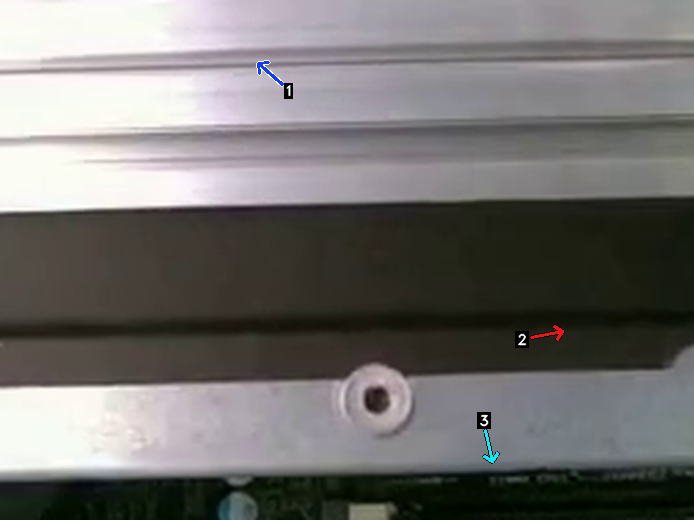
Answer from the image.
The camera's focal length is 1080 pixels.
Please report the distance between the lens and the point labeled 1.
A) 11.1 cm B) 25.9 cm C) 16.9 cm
B
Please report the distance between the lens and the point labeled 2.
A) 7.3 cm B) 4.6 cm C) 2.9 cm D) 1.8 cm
A
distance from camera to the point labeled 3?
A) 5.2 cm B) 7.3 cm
B
